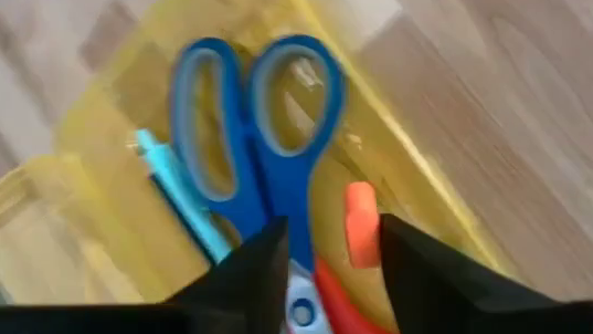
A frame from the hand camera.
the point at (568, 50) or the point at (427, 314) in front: The point at (427, 314)
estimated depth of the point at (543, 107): 114 mm
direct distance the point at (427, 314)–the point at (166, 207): 147 mm
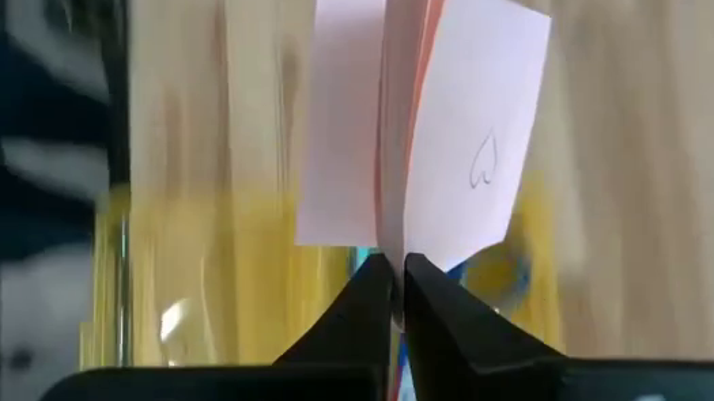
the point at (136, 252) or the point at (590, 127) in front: The point at (590, 127)
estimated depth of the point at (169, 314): 320 mm
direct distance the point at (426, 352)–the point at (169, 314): 292 mm
